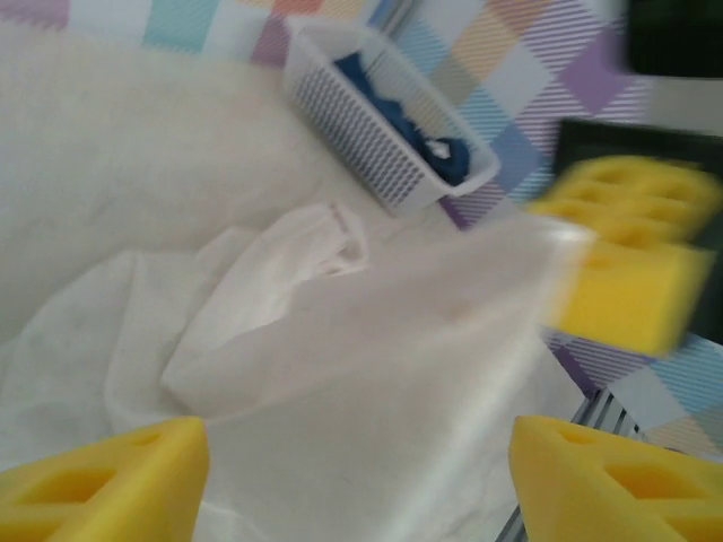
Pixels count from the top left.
The range from the camera to point (x=566, y=110) is 68.2 cm.
Point (x=584, y=27) lies at a distance from point (x=220, y=272) of about 63.3 cm.
A string stretched from point (x=687, y=369) to point (x=252, y=36) would measure 82.0 cm.
In this image, the depth of point (x=252, y=36) is roughly 66.7 cm.
Comparing point (x=584, y=27) with point (x=220, y=272), the object at greater depth is point (x=584, y=27).
The range from the camera to point (x=636, y=342) is 11.8 cm.
